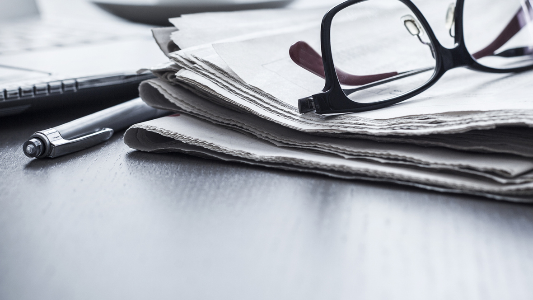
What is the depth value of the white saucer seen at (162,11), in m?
The camera sees the white saucer seen at (162,11) at a depth of 0.455m.

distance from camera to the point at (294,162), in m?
The distance from the camera to the point at (294,162) is 0.220m.

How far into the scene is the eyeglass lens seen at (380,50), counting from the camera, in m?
From the viewpoint of this photo, the eyeglass lens seen at (380,50) is 0.308m away.

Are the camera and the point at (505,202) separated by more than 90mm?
yes

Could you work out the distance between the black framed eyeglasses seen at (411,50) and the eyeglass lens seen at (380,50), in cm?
Measured point to point, the black framed eyeglasses seen at (411,50) and the eyeglass lens seen at (380,50) are 1.9cm apart.

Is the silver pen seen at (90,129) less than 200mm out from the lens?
no

